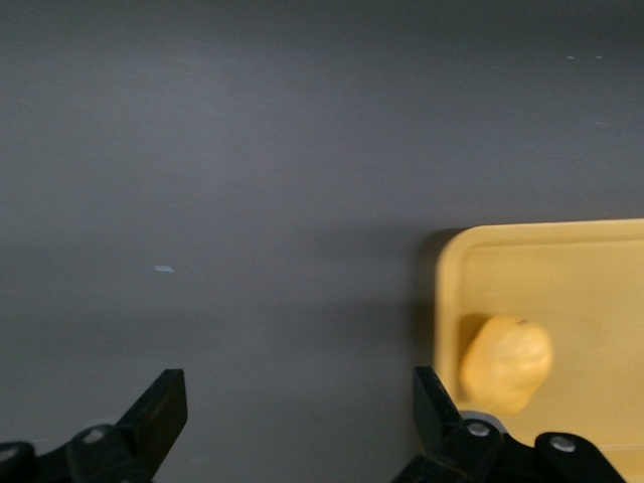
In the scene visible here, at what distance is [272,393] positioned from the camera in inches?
14.83

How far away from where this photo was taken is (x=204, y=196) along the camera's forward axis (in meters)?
0.339

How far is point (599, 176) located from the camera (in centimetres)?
33.9

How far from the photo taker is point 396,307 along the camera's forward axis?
1.183 feet

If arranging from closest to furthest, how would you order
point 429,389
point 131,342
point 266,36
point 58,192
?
point 429,389 → point 266,36 → point 58,192 → point 131,342

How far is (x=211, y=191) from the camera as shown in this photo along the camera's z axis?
1.111 feet

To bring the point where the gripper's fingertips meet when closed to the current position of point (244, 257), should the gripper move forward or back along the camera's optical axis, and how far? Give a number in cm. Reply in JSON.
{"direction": "forward", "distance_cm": 18.6}

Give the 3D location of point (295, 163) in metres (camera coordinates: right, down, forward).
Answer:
(-0.026, -0.071, 0.335)

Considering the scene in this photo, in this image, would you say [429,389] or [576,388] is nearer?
[429,389]

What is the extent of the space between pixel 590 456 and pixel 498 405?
0.264m

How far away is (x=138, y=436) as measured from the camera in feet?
0.375

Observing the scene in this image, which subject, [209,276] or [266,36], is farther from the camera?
[209,276]

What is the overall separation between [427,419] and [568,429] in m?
0.349

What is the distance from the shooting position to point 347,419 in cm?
38.3

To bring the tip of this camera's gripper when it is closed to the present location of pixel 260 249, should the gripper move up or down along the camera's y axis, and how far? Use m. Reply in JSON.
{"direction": "up", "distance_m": 0.059}

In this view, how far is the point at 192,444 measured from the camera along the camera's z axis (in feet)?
1.269

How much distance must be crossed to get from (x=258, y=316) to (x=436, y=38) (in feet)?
0.931

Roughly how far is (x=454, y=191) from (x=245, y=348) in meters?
0.239

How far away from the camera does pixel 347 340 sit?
367mm

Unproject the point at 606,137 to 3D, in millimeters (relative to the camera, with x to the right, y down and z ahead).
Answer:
(242, -93, 332)

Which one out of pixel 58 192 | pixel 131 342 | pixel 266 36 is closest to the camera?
pixel 266 36

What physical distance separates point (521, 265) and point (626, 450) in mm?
224

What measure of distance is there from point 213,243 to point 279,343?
0.366 feet

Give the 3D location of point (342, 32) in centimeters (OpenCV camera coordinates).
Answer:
(1.4, -17.3, 31.5)

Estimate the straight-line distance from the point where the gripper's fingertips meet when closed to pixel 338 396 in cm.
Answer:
23.1

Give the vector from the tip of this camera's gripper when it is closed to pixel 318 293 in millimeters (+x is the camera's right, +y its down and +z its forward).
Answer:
(4, -19, 193)

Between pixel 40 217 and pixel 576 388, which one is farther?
pixel 576 388
